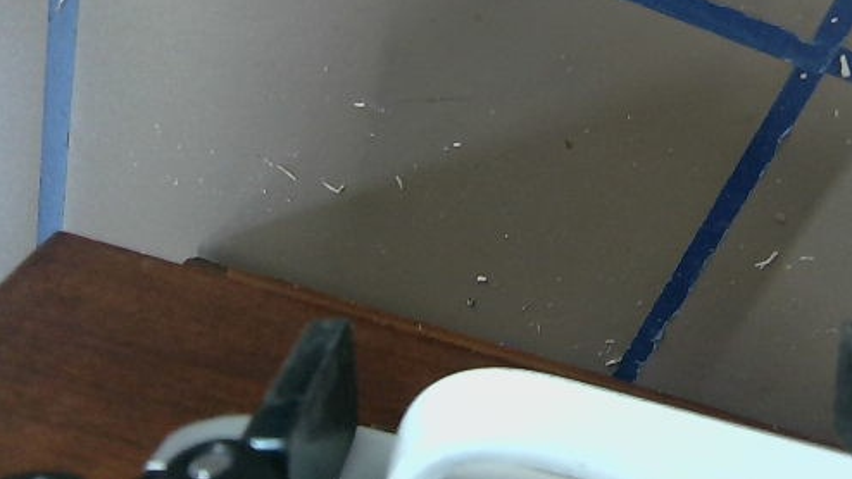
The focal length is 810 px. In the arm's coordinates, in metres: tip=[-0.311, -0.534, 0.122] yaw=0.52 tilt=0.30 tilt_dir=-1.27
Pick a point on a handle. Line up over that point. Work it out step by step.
Handle: at (609, 443)
Where the gripper would land: (602, 71)
Gap right in the image: about 0.004 m
Gap up in the image: about -0.052 m
Image right, in the arm's axes = (cos(yaw), sin(yaw)) = (cos(0.52), sin(0.52)) = (0.868, 0.497)
Image up, in the arm's axes = (-sin(yaw), cos(yaw)) = (-0.497, 0.868)
Move = gap right * image right + gap up * image up = 0.004 * (0.868, 0.497) + (-0.052) * (-0.497, 0.868) = (0.029, -0.043) m
Target = tip + move = (-0.311, -0.534) + (0.029, -0.043) = (-0.282, -0.577) m
Length of the move = sqrt(0.029^2 + (-0.043)^2) = 0.052 m
Lined up already (within 0.02 m)? 0.052 >= 0.02, so no
